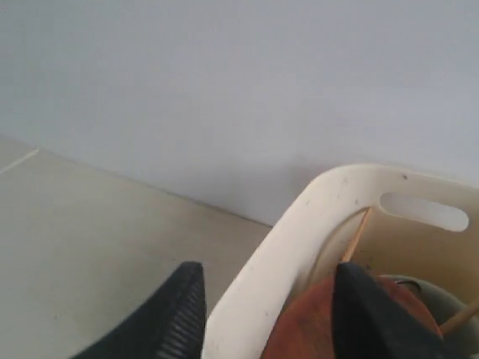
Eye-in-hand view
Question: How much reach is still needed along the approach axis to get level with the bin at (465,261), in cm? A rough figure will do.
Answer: 22 cm

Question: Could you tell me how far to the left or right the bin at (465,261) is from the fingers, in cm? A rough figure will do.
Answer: right: 18 cm

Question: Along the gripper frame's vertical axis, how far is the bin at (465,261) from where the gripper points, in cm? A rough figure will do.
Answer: down: 12 cm

